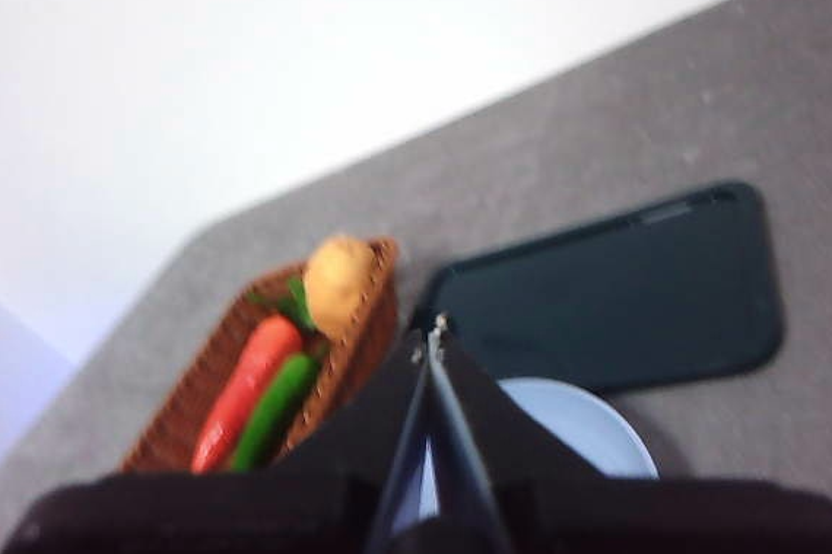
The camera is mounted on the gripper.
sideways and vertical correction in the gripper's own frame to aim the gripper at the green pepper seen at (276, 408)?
11.3 centimeters left, 23.4 centimeters down
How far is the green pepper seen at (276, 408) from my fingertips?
39.7 centimeters
